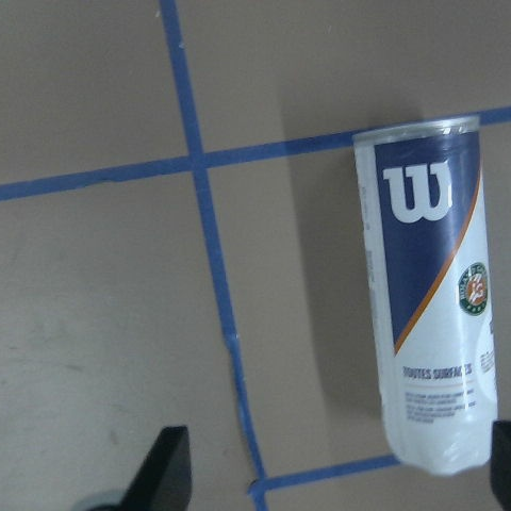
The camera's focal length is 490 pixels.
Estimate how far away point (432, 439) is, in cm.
29.8
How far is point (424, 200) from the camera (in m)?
0.27
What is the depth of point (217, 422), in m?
0.36
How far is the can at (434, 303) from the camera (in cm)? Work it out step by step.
Physical size: about 21.0 cm
Endpoints: (415, 123), (452, 474)
Apparent size = sqrt((452 - 415)^2 + (474 - 123)^2) = 353 px
Distance = focal length * physical size / apparent size = 490 * 21.0 / 353 = 29.2 cm
